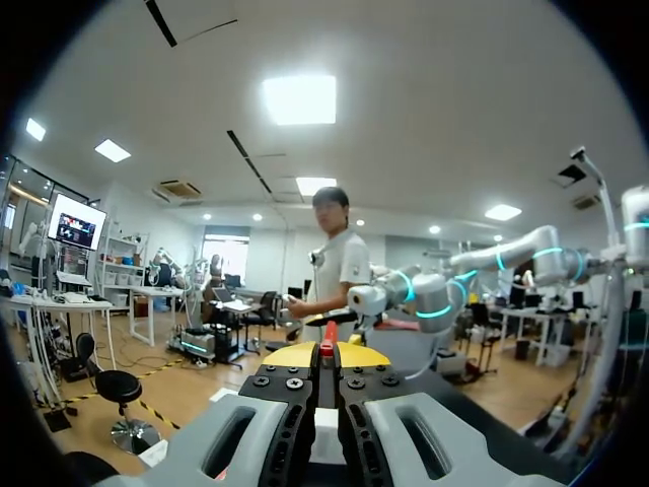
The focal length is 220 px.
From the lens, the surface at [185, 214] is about 448 centimetres away.
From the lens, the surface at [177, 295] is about 245 centimetres away.
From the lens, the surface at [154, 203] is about 365 centimetres away.
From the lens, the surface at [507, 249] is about 60 centimetres away.
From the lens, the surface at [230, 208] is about 415 centimetres away.
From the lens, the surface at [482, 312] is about 219 centimetres away.
